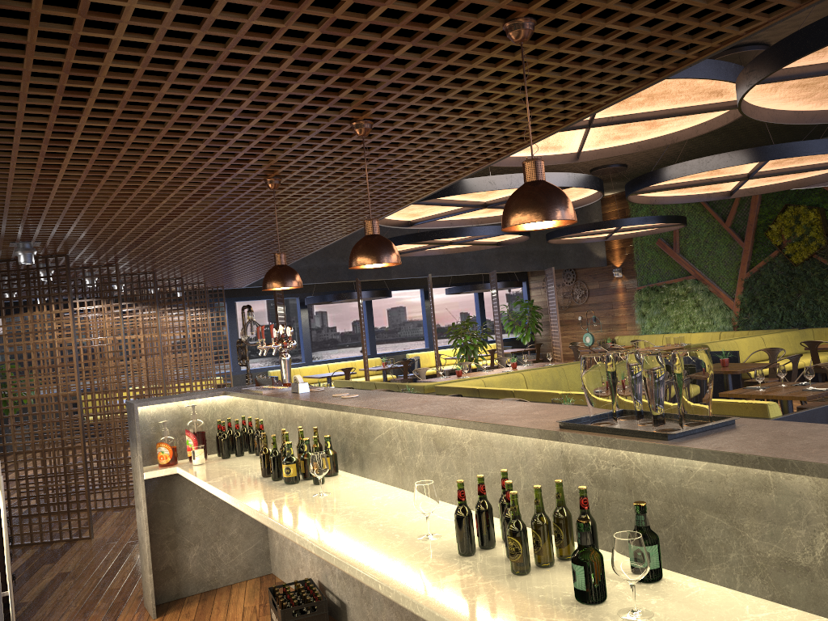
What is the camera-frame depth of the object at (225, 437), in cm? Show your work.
Edges: (220, 420), (229, 457)
Actual size across the view ≈ 26.1 cm
Size in pixels = √((229 - 220)² + (457 - 420)²) = 38 px
Focal length ≈ 720 px
Distance = focal length × actual size / size in pixels = 720 × 26.1 / 38 = 494.5 cm
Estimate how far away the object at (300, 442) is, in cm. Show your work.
Edges: (300, 426), (299, 459)
Actual size across the view ≈ 20.0 cm
Size in pixels = √((300 - 299)² + (459 - 426)²) = 33 px
Distance = focal length × actual size / size in pixels = 720 × 20.0 / 33 = 436.4 cm
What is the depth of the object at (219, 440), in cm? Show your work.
Edges: (217, 419), (219, 456)
Actual size across the view ≈ 26.0 cm
Size in pixels = √((219 - 217)² + (456 - 419)²) = 37 px
Distance = focal length × actual size / size in pixels = 720 × 26.0 / 37 = 505.9 cm
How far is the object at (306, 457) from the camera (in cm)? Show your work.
Edges: (306, 437), (306, 479)
Actual size across the view ≈ 23.5 cm
Size in pixels = 479 - 437 = 42 px
Distance = focal length × actual size / size in pixels = 720 × 23.5 / 42 = 402.9 cm
